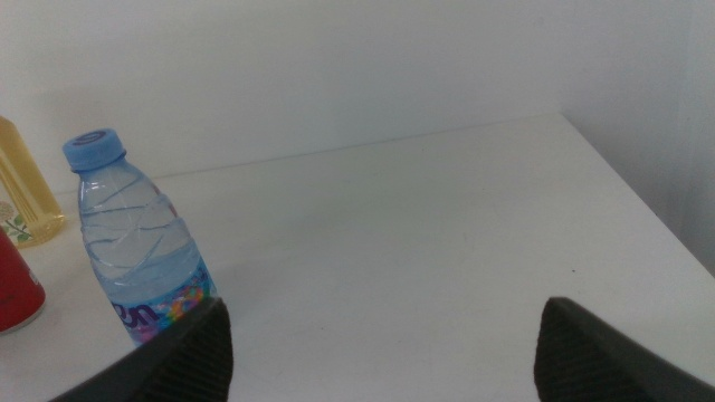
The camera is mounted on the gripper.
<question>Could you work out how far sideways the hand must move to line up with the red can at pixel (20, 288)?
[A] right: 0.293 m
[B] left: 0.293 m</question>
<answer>B</answer>
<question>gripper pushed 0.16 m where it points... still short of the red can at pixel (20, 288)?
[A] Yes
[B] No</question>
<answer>A</answer>
